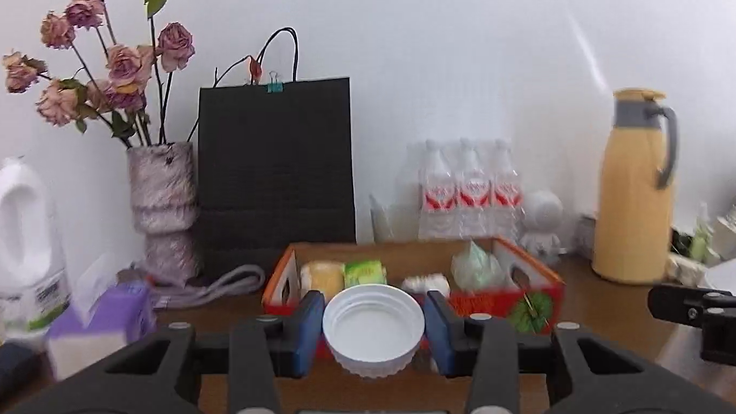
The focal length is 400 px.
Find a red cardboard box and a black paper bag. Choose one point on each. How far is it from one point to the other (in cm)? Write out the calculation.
Red cardboard box: at (539, 299), depth ≈ 40.5 cm
Black paper bag: at (277, 169), depth ≈ 60.2 cm
Offset in the image plane ≈ 36.2 cm
Depth offset = 60.2 − 40.5 = 19.7 cm
Distance = √(offset in the image plane² + depth offset²) = √(36.2² + 19.7²) = 41.2 cm
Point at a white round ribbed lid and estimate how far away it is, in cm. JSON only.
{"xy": [374, 326], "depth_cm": 13.4}
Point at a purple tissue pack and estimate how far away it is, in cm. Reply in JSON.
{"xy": [102, 320], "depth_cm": 32.0}
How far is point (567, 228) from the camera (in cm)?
75.1
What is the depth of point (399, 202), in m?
0.73
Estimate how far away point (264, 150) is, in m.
0.60
